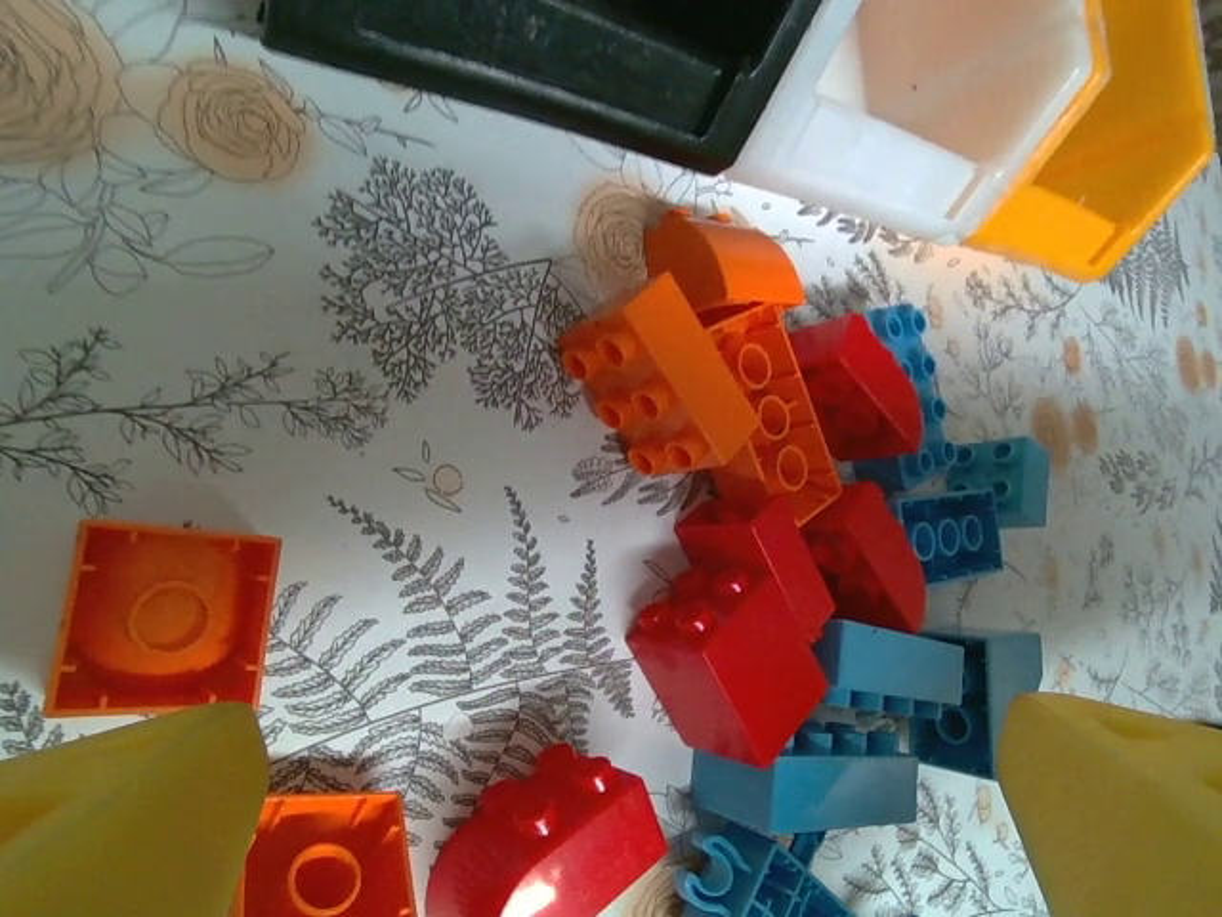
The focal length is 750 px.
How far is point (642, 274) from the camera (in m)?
0.222
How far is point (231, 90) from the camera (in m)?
0.159
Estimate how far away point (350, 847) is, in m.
0.144
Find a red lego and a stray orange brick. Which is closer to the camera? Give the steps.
Red lego: pixel (554, 845), depth ≈ 15.2 cm
Stray orange brick: pixel (163, 629), depth ≈ 12.9 cm
Comparison: 12.9 < 15.2
Closer to the camera: stray orange brick
